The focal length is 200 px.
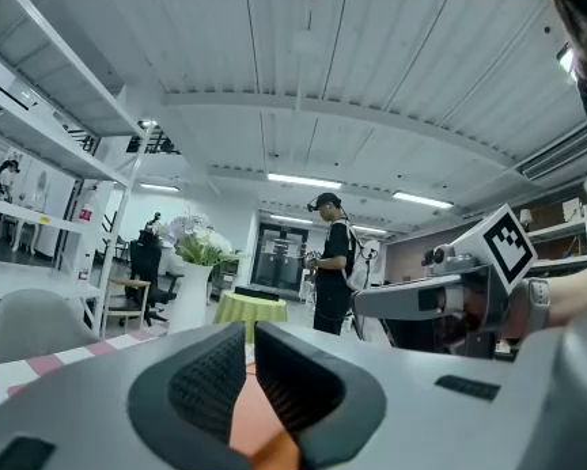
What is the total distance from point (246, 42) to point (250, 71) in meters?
0.339

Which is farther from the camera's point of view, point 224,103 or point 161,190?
point 161,190

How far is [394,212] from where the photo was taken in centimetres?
490.9

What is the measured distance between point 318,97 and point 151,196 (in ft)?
14.329

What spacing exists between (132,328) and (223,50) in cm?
298.6

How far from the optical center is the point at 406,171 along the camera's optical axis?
339.1cm

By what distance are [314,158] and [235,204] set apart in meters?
2.039

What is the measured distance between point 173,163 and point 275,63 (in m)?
3.314

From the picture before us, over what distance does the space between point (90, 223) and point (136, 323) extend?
1235 millimetres

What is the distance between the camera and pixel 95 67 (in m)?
1.558

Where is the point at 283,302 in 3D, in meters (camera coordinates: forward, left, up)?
(1.946, 0.085, -0.648)

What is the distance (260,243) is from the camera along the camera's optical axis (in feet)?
15.269

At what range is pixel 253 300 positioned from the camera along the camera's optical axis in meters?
1.726

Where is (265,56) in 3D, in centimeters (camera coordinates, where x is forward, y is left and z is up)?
(155.0, 18.4, 169.6)

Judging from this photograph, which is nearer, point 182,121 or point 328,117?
point 328,117

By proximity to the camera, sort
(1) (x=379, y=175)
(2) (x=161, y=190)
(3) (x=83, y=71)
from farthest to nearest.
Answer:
(2) (x=161, y=190), (1) (x=379, y=175), (3) (x=83, y=71)

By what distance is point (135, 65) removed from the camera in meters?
1.305

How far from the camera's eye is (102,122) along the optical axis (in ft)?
3.345

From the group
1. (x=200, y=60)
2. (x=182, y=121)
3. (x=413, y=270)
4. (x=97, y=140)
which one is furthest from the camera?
(x=413, y=270)

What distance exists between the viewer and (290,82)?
6.136ft

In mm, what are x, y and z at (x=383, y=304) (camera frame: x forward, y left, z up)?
(181, -82, -63)

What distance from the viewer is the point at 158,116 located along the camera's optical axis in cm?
199.7
